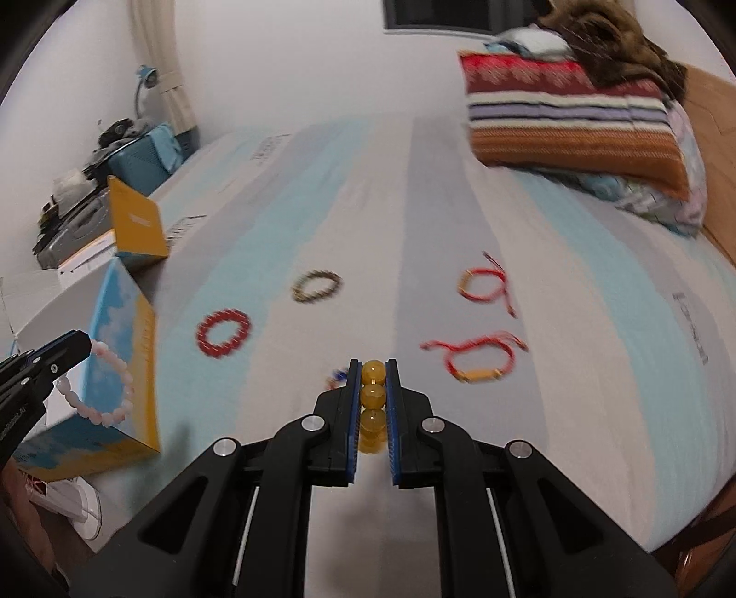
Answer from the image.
* **proximity winner the surface at (336, 526) vs the surface at (353, 91):** The surface at (336, 526)
* **the surface at (247, 172) observed depth:** 30.3 inches
* **estimated depth of the surface at (534, 425):** 8.3 inches
* **distant one of the surface at (205, 149), the surface at (146, 326):** The surface at (205, 149)
* **the surface at (210, 180) observed depth:** 30.1 inches
